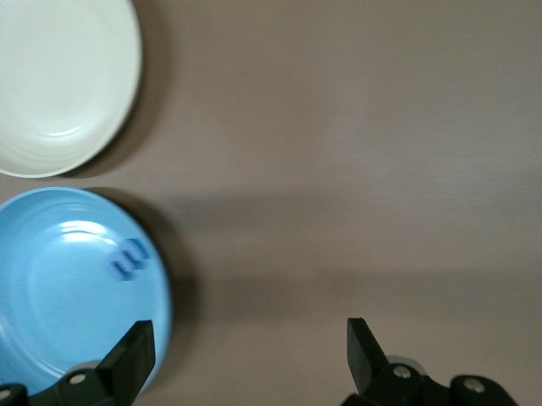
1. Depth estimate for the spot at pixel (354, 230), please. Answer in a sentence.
Seen from the camera, the spot at pixel (354, 230) lies at a depth of 0.253 m.
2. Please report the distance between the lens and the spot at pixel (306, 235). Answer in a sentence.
The depth of the spot at pixel (306, 235) is 0.259 m.
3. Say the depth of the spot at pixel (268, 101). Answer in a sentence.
Seen from the camera, the spot at pixel (268, 101) lies at a depth of 0.259 m.
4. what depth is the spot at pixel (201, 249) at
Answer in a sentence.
The spot at pixel (201, 249) has a depth from the camera of 0.274 m.
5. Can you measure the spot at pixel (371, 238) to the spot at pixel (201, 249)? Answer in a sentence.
Taking depth into account, the spot at pixel (371, 238) and the spot at pixel (201, 249) are 0.137 m apart.
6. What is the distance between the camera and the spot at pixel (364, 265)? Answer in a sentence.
The spot at pixel (364, 265) has a depth from the camera of 0.253 m.
